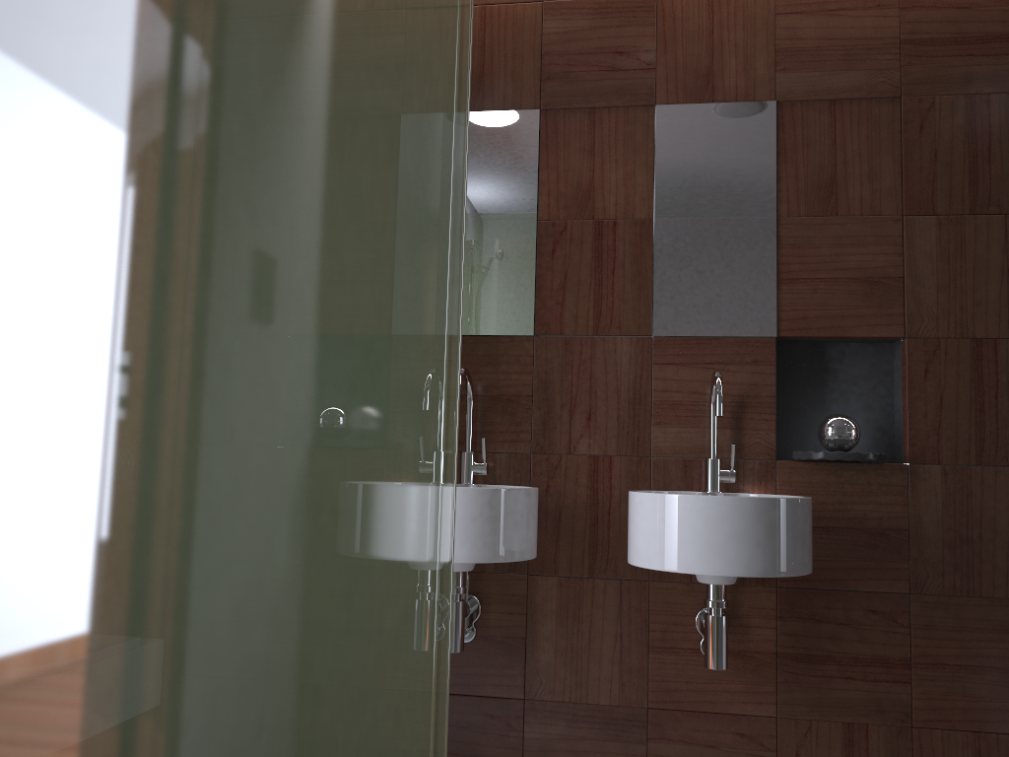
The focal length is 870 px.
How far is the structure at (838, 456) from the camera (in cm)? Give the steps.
Edge pixels: (792, 455), (885, 457)
Actual span: about 23.6 cm
Span in pixels = sqrt((885 - 792)^2 + (457 - 455)^2) = 93 px
Distance from the camera = focal length * actual span / span in pixels = 870 * 23.6 / 93 = 220.8 cm
